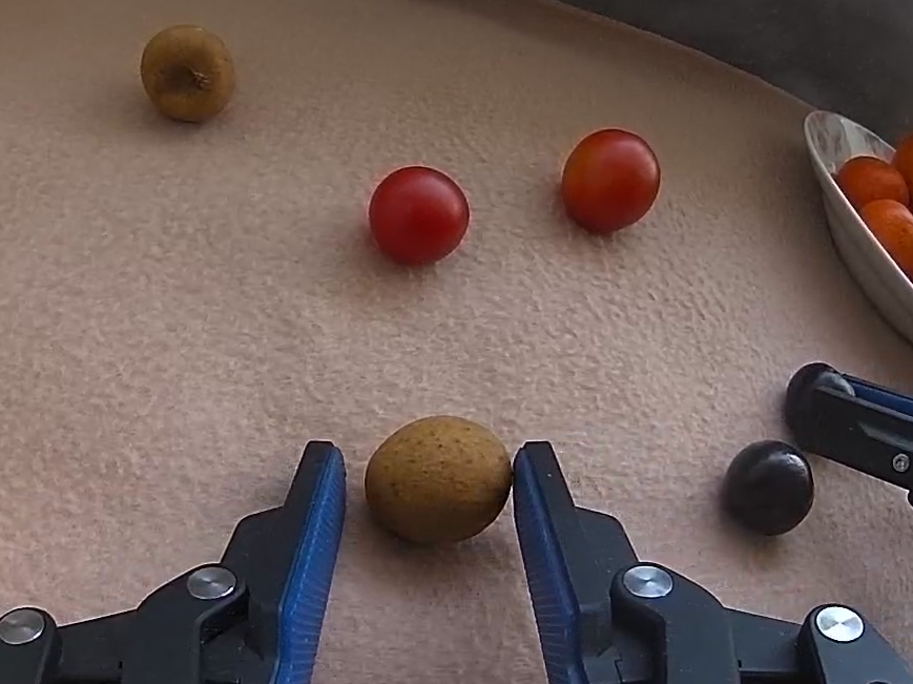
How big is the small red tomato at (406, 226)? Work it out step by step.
Physical size ≈ 2.5 cm
Endpoints: (382, 251), (452, 181)
Size in the image = √((452 - 382)² + (251 - 181)²) = 99 px
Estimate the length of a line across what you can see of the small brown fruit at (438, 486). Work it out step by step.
Physical size ≈ 2.4 cm
Endpoints: (438, 416), (438, 543)
Size in the image = 543 - 416 = 127 px
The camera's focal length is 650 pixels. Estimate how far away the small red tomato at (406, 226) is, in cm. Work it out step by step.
Distance from the camera = focal length · physical size / size in the image = 650 · 2.5 / 99 = 16.4 cm
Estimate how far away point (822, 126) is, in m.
0.278
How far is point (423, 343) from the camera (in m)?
0.151
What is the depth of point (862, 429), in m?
0.142
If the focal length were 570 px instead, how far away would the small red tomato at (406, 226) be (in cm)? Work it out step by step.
Distance from the camera = focal length · physical size / size in the image = 570 · 2.5 / 99 = 14.4 cm
